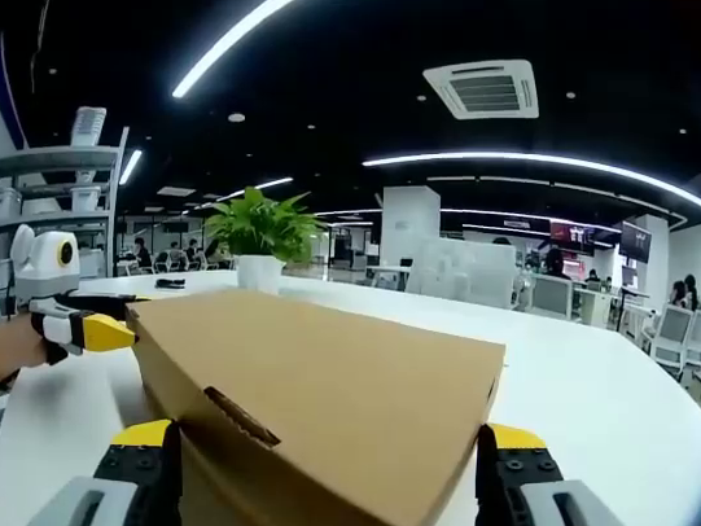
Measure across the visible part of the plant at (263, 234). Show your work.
True size ≈ 17.0 cm
Edges: (260, 255), (269, 198)
Size in the image = √((269 − 260)² + (255 − 198)²) = 58 px
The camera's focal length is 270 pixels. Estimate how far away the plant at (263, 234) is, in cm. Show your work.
Depth = focal length × true size / size in the image = 270 × 17.0 / 58 = 79.1 cm
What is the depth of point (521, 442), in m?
0.073
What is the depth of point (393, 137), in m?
3.134
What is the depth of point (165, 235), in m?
5.303
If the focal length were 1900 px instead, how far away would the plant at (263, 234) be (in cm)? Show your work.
Depth = focal length × true size / size in the image = 1900 × 17.0 / 58 = 556.9 cm
